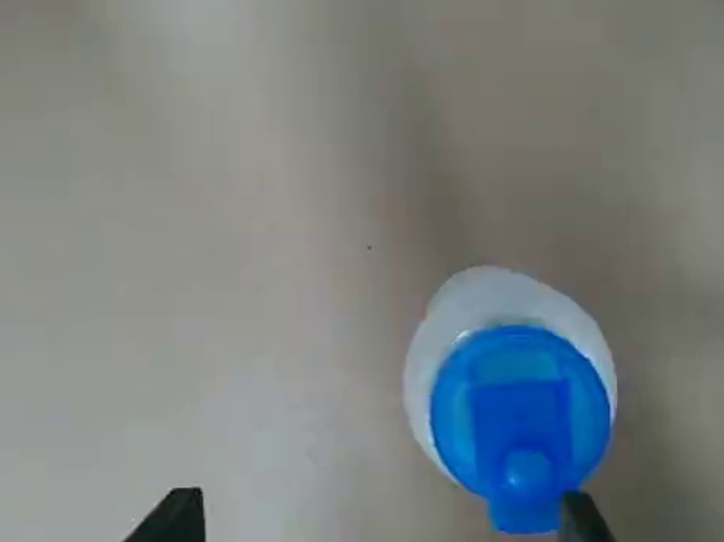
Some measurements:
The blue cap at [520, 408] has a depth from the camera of 19 centimeters.
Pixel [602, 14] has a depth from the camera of 42 centimeters.
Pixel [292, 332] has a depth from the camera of 46 centimeters.
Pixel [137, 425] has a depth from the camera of 48 centimeters.
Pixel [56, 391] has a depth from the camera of 49 centimeters.
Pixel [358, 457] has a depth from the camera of 46 centimeters.
